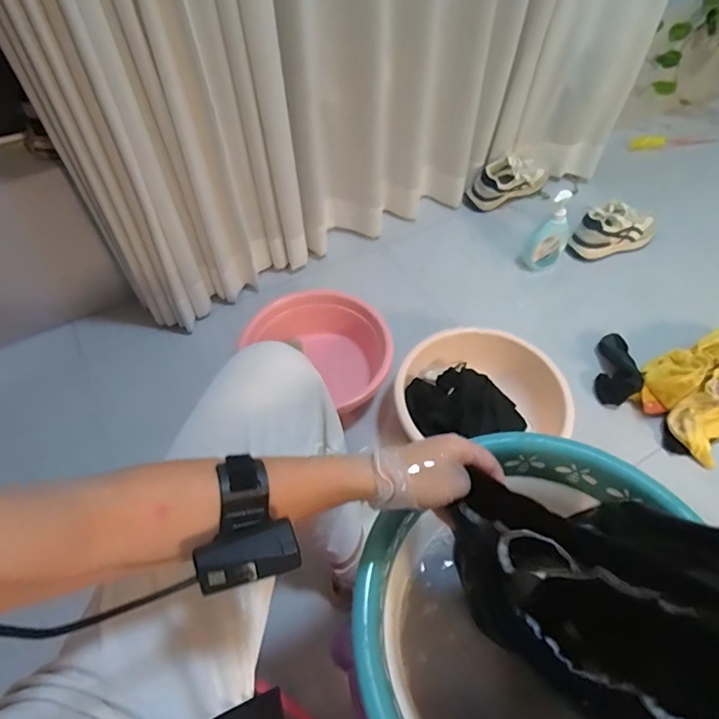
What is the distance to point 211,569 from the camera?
1.054 ft

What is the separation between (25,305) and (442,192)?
109.9cm

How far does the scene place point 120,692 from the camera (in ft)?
1.246

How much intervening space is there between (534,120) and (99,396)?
138.4 cm

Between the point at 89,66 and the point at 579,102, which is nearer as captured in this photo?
the point at 89,66

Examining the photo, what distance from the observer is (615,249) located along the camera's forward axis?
4.099 ft

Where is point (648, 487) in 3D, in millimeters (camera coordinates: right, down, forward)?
(309, 137, 509)

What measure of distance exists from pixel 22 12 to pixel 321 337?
0.703 metres

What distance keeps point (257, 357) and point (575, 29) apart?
1268mm

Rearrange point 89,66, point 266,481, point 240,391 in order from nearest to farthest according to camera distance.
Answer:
1. point 266,481
2. point 240,391
3. point 89,66

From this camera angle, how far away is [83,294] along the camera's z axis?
1.120m

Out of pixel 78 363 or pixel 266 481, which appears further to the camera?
pixel 78 363

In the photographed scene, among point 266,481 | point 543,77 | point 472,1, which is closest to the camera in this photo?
point 266,481

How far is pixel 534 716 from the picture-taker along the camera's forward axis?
0.463 meters

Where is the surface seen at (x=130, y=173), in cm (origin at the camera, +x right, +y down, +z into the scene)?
(-43.9, -35.7, 91.4)

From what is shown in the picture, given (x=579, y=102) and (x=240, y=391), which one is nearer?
(x=240, y=391)

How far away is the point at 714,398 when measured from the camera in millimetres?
942

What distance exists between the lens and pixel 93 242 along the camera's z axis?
104.9 centimetres

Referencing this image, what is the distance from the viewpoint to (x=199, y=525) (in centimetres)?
34.1

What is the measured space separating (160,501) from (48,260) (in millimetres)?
943

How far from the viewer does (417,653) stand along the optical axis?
51.0cm

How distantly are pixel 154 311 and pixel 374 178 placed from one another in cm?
65.0

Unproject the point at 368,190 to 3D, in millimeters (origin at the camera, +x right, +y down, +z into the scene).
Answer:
(23, -450, 1267)
